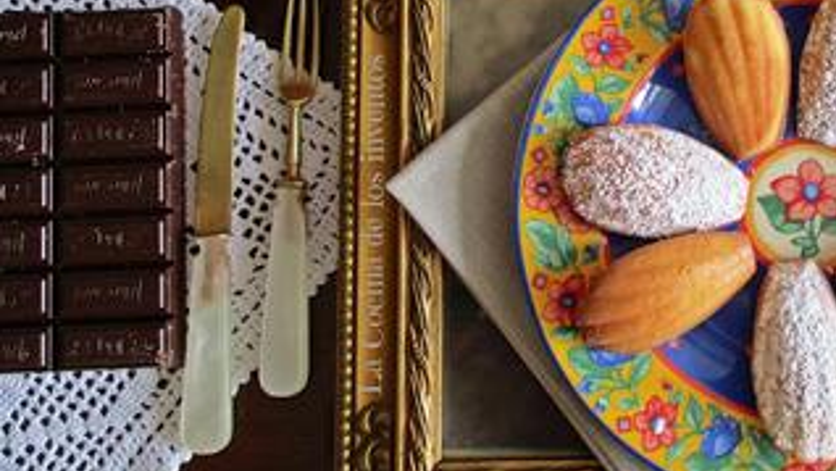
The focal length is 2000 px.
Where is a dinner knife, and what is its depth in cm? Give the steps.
Position in the image: (214, 253)
Opposite edges: (203, 448), (235, 6)
Size in the image = sqrt((235 - 203)**2 + (448 - 6)**2) = 443 px
True size ~ 17.1 cm
Depth = focal length * true size / size in the image = 2000 * 17.1 / 443 = 77.2 cm
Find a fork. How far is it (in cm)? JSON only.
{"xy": [293, 209], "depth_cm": 77.6}
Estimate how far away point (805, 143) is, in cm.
75.4
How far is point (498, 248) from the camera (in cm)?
75.2
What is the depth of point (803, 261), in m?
0.742
